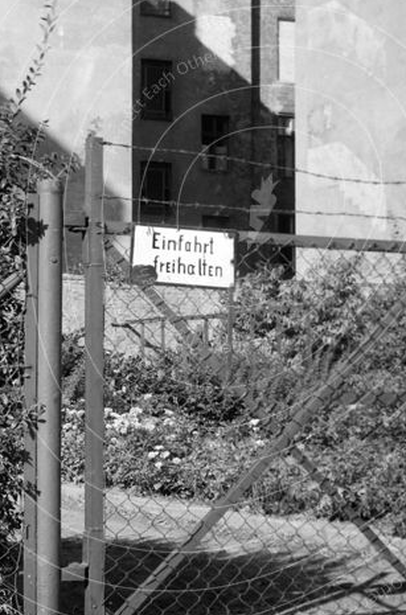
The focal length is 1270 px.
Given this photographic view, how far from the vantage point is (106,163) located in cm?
1852

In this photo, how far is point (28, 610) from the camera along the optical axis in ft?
15.0

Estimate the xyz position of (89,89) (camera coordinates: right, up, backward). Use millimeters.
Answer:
(-1730, 3317, -19340)

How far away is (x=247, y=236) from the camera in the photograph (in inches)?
184

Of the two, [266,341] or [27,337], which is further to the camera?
[266,341]

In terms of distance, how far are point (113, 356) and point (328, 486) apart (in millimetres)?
2134

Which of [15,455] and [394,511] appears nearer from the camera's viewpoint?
[15,455]

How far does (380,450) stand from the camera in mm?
7480

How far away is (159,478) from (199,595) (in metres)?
2.81

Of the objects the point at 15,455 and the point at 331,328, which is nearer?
the point at 15,455

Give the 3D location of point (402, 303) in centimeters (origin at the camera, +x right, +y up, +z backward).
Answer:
(99, 2, -628)

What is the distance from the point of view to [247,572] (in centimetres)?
636

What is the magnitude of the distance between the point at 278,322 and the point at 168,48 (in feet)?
81.1

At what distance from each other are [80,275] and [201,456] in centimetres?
222

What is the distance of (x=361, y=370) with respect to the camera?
677cm

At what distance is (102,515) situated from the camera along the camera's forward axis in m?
4.56

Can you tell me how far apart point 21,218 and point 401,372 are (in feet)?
8.99

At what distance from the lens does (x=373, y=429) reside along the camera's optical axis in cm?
749

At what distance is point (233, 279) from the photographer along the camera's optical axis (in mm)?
4590

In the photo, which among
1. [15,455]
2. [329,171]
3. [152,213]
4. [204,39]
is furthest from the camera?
[204,39]

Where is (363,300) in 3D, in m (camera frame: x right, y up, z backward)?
(0.89, 0.04, -7.09)

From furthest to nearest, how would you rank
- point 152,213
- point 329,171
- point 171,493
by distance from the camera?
point 152,213 → point 329,171 → point 171,493

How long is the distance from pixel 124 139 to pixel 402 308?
49.6 feet
